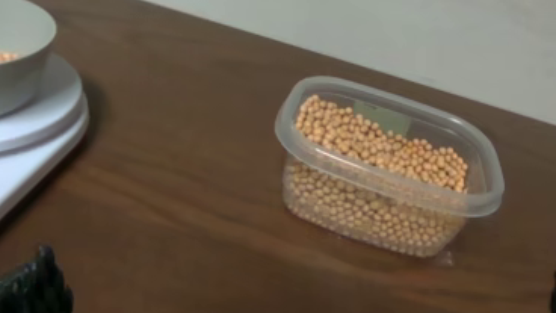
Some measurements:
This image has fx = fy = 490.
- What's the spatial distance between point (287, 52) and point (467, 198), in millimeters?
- 338 mm
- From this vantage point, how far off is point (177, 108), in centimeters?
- 43.7 cm
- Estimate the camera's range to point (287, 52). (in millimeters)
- 584 mm
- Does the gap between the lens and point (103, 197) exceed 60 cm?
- no
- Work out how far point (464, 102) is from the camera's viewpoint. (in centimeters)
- 59.8 cm
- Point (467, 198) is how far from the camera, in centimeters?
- 30.2 cm
